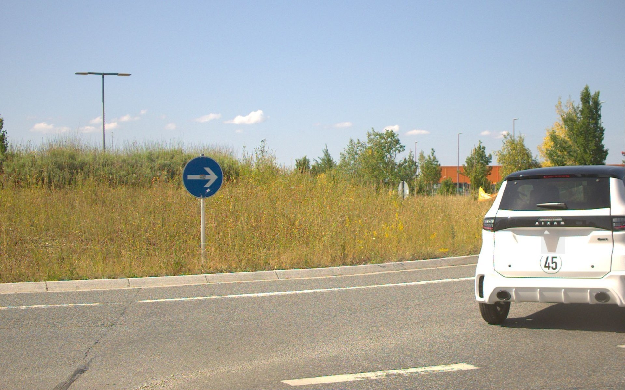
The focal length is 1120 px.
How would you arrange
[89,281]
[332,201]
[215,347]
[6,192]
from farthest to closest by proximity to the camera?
[332,201] > [6,192] > [89,281] > [215,347]

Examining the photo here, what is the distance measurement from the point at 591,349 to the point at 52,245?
970 centimetres

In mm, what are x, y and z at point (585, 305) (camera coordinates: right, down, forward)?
(2323, 960, 9416)

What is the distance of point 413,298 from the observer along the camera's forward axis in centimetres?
1271

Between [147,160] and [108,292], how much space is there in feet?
31.1

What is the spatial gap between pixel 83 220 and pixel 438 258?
557 centimetres

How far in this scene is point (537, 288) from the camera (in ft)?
31.5

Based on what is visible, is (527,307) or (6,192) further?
(6,192)

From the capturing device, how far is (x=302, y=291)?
1349cm

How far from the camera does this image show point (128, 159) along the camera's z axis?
22083mm

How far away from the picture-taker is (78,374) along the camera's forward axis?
817 cm

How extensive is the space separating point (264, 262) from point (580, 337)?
6477 mm

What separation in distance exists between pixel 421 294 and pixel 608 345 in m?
3.84

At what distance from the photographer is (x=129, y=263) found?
14622 mm

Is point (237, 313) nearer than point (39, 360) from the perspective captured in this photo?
No

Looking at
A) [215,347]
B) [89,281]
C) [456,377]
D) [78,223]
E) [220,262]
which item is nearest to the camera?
[456,377]

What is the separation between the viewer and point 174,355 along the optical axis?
8.99 metres

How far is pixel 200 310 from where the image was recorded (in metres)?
11.8

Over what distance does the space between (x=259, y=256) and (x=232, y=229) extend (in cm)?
159

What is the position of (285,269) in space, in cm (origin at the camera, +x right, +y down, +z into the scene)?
(-34, 106, 1522)

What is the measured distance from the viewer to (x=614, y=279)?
30.6 ft

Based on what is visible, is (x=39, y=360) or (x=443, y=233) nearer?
(x=39, y=360)

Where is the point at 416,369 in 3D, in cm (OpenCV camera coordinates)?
(78, 131, 827)
